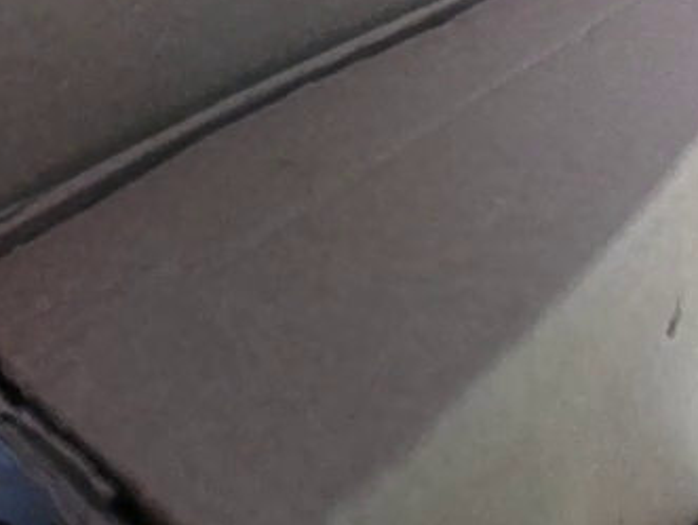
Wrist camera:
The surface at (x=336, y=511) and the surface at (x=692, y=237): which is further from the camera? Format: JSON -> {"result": "surface at (x=692, y=237)"}
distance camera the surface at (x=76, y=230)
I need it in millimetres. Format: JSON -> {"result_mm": 83}
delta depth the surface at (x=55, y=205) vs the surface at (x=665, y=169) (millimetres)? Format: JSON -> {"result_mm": 24}
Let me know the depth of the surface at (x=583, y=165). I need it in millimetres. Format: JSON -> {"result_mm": 70}
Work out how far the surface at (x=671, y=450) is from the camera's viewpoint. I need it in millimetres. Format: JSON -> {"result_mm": 78}
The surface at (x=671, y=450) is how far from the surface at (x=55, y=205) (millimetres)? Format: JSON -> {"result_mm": 83}
